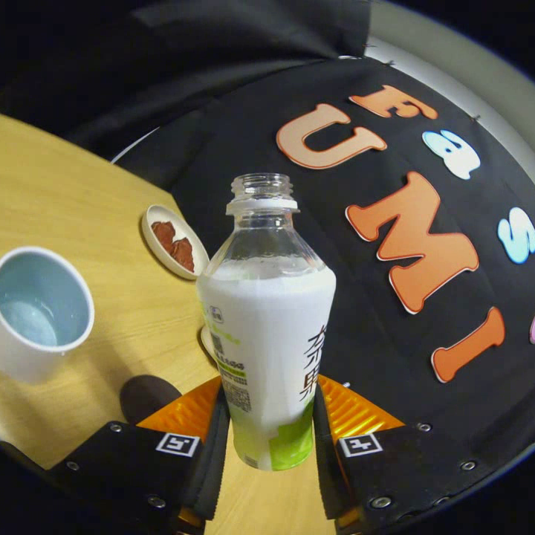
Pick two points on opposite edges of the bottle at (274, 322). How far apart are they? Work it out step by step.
True span ~ 4.7 cm
Opposite edges: (204, 312), (325, 330)
Span in the image = sqrt((325 - 204)**2 + (330 - 312)**2) = 122 px
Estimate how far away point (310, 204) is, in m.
0.592
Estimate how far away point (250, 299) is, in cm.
7.8
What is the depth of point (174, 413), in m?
0.093
